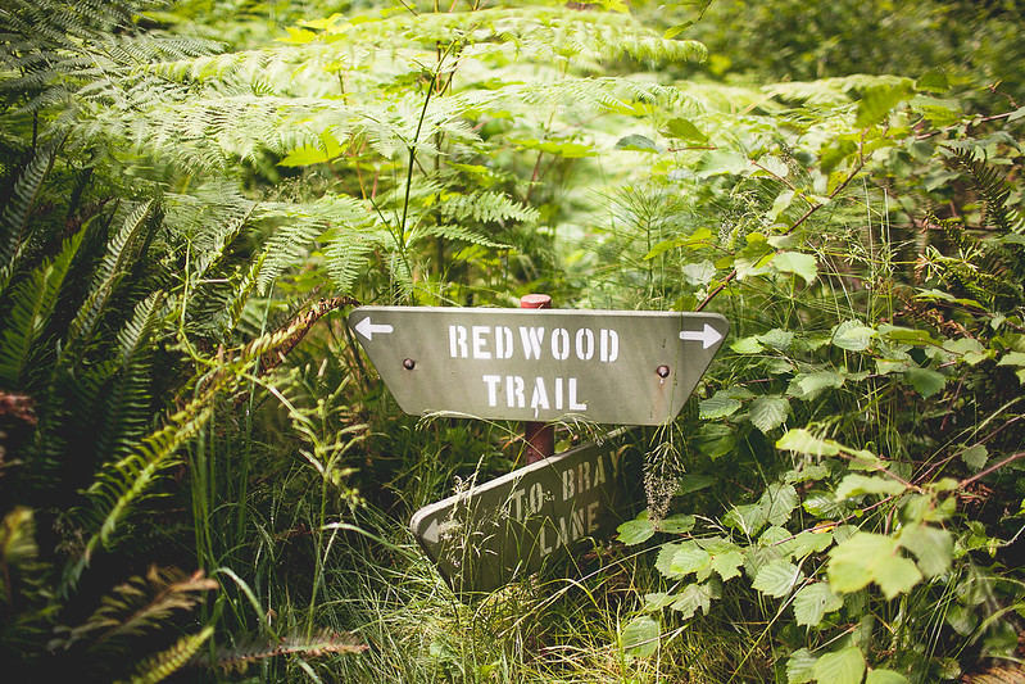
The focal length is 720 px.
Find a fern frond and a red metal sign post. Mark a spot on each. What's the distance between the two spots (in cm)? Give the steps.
Fern frond: pixel (145, 469), depth ≈ 97.4 cm
Red metal sign post: pixel (530, 427), depth ≈ 139.1 cm
Offset across the image ≈ 53.3 cm
Depth offset = 139.1 − 97.4 = 41.7 cm
Total distance = √(offset across the image² + depth offset²) = √(53.3² + 41.7²) = 67.7 cm
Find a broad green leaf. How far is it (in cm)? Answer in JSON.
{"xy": [870, 565], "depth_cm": 81.0}
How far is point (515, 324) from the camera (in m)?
1.253
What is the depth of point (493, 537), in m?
1.202
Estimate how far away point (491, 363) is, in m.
1.285
